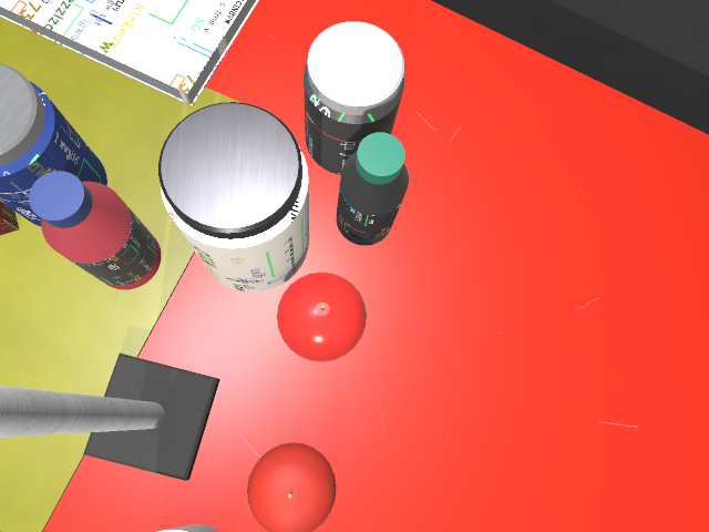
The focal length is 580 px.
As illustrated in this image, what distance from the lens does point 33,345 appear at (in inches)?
16.83

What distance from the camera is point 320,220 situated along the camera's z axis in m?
0.472

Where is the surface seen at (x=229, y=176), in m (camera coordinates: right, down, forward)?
(-0.069, -0.050, 0.320)

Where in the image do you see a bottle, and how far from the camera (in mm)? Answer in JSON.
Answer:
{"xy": [371, 190], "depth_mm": 374}

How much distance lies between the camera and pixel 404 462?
0.428 meters

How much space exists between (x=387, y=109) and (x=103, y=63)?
26.2 centimetres

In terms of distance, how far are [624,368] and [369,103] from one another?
28.9 cm

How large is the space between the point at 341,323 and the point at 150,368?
0.144 meters

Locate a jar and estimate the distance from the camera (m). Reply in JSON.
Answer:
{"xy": [238, 194], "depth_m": 0.318}

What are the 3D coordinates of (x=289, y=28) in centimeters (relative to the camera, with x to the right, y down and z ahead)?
(-5.8, -21.3, 51.6)

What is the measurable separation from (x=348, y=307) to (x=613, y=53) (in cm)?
46.6

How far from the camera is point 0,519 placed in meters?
0.396

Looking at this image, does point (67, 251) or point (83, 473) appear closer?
point (67, 251)

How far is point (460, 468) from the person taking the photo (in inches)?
16.91

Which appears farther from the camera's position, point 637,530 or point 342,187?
point 637,530

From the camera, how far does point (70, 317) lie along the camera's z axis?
43.5 centimetres

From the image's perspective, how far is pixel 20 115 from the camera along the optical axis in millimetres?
342

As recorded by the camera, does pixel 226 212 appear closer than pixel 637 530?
Yes

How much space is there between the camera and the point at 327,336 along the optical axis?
1.285ft
